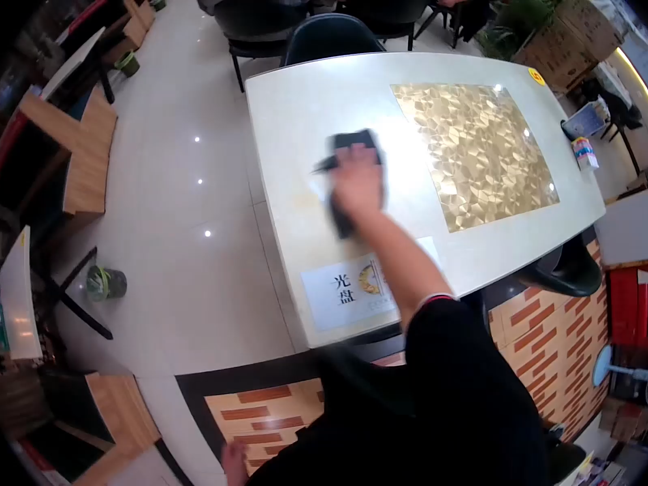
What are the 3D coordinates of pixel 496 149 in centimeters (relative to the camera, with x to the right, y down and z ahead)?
(47.0, -26.1, 52.9)

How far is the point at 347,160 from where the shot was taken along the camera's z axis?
1.600 ft

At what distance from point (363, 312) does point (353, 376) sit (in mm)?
191

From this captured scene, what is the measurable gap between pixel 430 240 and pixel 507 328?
1.274 meters

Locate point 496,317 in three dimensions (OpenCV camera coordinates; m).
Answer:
(1.042, 0.447, 1.199)

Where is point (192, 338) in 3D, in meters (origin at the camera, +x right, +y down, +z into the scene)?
(-0.886, 0.632, 1.416)

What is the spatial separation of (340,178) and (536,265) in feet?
2.275

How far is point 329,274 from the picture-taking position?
0.486 metres

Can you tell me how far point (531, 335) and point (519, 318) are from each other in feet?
0.645

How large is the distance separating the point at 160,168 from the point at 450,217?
4.909ft

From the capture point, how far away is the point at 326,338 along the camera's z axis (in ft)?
1.520

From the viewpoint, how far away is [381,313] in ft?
1.538

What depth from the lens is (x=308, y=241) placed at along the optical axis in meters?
0.492

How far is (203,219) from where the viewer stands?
1.332 metres

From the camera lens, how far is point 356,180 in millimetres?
470

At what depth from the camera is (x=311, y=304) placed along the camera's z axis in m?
0.476

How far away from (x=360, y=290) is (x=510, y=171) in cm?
52.0

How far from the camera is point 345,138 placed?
0.506 m
